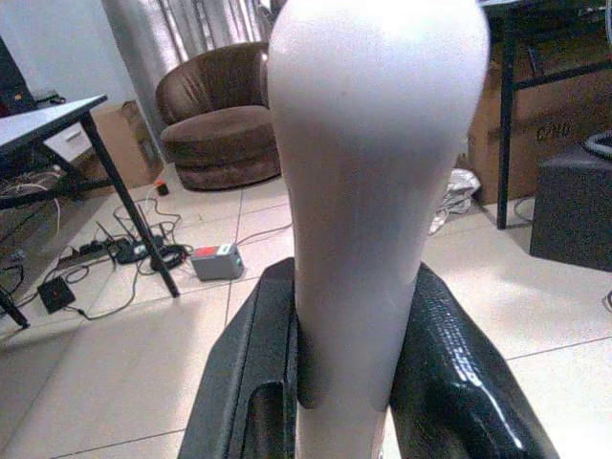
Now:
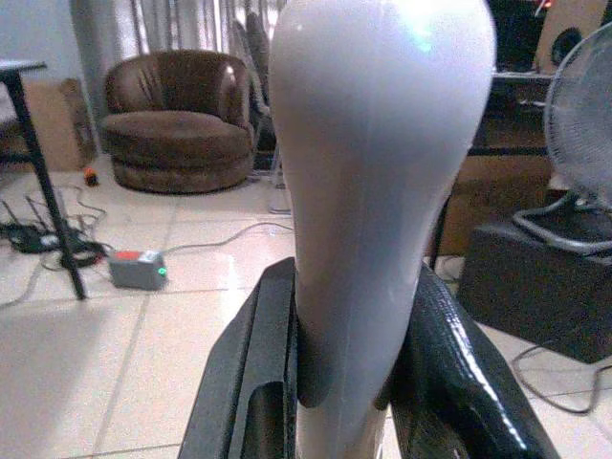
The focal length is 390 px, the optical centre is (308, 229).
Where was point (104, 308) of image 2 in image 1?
[195, 300]
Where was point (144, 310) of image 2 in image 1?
[229, 298]
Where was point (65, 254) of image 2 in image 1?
[154, 259]
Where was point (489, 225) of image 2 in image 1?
[556, 158]
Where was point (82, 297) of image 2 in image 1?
[176, 294]
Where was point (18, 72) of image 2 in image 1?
[88, 109]
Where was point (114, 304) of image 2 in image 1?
[203, 296]
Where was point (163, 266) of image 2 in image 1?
[238, 256]
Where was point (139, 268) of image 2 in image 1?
[217, 261]
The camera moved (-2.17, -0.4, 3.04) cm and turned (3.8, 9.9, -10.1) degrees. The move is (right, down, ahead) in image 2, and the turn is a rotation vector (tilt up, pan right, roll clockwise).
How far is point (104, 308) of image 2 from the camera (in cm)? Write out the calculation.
Match in image 1: (195, 300)
Lens distortion: small
With the camera's turn undone = (195, 300) rotated by (-3.8, -9.9, 10.1) degrees = (101, 304)
Disparity in y = 304 - 308 = -4 px, too small to triangulate
Depth by eye: about 110.1 cm
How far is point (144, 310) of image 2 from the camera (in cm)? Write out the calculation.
Match in image 1: (229, 298)
Lens distortion: small
With the camera's turn undone = (229, 298) rotated by (-3.8, -9.9, 10.1) degrees = (140, 307)
Disparity in x = 140 - 144 = -4 px, too small to triangulate
Depth by eye: about 109.9 cm
